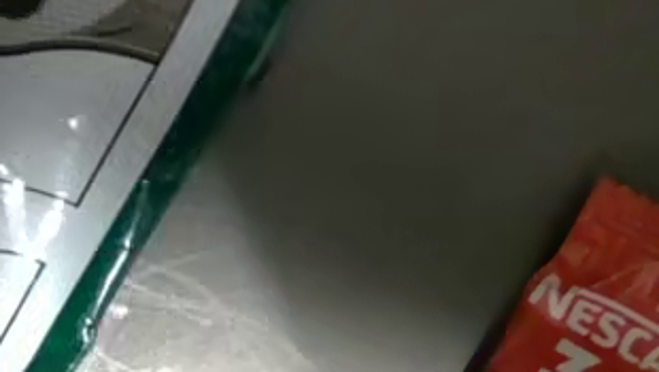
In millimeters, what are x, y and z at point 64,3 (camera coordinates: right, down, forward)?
(-32, -22, 81)

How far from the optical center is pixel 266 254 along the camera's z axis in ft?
0.311

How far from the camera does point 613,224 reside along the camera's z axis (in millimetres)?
91

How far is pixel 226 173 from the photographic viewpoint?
0.091 meters

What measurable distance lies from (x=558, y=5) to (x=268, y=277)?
0.170 ft

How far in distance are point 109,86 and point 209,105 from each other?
12 mm

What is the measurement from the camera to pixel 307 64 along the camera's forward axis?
0.088 metres

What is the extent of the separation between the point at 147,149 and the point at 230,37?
0.059 feet

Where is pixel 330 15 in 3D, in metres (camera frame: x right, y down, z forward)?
(0.000, -0.021, 0.086)

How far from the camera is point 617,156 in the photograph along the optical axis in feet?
0.308

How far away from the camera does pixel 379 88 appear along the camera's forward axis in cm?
8.9

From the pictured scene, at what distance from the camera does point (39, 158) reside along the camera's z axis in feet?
0.283

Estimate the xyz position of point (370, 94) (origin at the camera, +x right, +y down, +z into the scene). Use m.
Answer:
(0.005, -0.012, 0.089)

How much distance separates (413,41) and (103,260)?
50 millimetres

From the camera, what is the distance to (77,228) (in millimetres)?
90

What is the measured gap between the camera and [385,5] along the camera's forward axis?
0.086m

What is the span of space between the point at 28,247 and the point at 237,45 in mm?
38
